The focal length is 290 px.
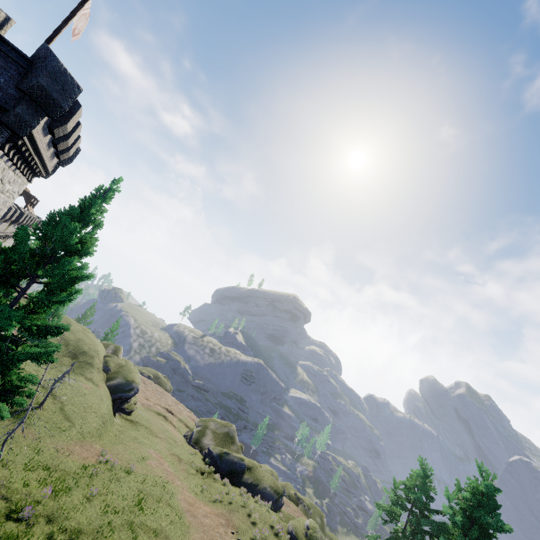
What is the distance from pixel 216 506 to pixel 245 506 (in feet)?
9.56

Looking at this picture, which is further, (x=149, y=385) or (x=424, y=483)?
(x=149, y=385)

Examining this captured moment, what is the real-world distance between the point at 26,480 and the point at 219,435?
101 ft

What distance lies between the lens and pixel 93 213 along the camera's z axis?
11.1 m

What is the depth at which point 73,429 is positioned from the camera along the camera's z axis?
976 inches

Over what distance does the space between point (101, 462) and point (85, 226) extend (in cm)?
2278

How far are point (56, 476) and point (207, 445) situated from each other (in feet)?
84.0

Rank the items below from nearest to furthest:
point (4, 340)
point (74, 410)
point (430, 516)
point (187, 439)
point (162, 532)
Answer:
point (4, 340)
point (162, 532)
point (430, 516)
point (74, 410)
point (187, 439)

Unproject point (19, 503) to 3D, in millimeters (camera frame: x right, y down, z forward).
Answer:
(-12731, 11841, 14245)

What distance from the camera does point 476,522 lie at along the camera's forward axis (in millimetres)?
19527

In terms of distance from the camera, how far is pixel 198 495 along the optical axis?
2717cm

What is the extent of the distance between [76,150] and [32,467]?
68.8 feet

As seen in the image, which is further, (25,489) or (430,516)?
(430,516)

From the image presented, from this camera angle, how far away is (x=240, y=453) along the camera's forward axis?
137ft

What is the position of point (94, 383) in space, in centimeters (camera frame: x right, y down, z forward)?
(-2334, 1519, 3767)

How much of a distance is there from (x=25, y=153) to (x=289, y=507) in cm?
6064

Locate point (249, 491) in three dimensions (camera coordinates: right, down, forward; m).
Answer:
(-2.39, 25.07, 31.86)

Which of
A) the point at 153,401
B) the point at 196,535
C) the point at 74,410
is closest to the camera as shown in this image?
the point at 196,535

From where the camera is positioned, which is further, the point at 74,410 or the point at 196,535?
the point at 74,410

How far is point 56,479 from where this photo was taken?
1830cm

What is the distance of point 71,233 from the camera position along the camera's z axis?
10156 mm

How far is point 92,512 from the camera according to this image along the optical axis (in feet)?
56.1

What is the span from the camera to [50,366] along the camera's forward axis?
119 feet
